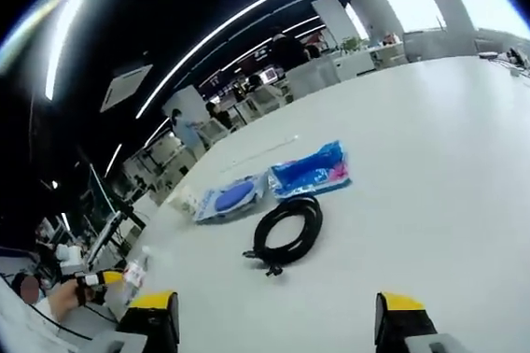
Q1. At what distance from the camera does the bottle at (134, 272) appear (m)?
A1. Roughly 0.379 m from the viewpoint.

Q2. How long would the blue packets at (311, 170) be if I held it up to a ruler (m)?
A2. It comes to about 0.133 m.

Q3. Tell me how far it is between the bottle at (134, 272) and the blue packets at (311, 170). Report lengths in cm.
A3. Somewhere around 46.7 cm.

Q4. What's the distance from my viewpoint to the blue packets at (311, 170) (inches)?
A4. About 12.3 in.

